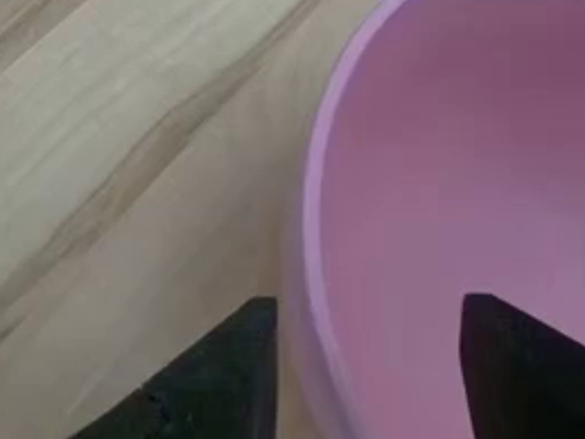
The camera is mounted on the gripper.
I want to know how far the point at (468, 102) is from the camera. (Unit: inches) It's about 7.9 in away.
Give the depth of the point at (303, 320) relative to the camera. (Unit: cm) The camera is 13.0 cm from the point at (303, 320).
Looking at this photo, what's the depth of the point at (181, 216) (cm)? 19.5 cm or so.
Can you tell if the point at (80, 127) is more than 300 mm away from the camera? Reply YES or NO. NO
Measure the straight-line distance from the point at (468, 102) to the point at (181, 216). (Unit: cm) About 8.5 cm.
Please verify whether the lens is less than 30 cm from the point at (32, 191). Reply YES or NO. YES
